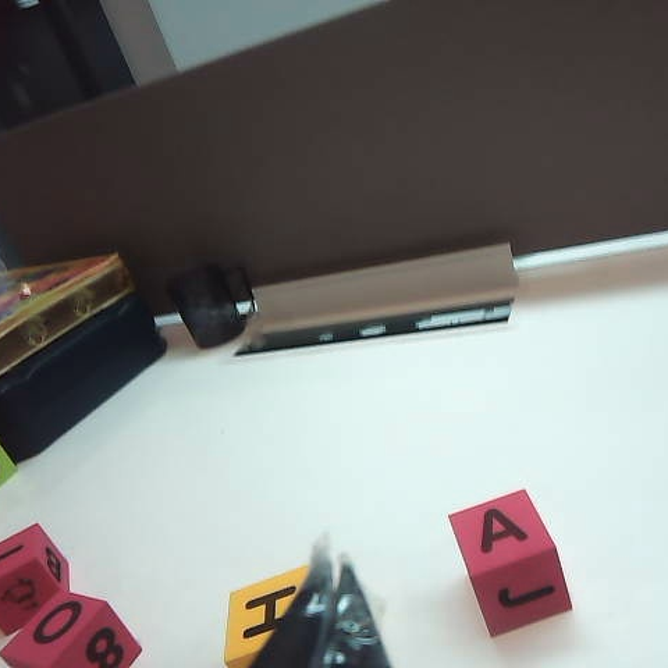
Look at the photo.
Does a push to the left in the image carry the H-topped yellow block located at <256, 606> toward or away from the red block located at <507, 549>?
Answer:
away from
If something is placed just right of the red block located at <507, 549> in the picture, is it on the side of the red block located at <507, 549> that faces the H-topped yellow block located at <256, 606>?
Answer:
no
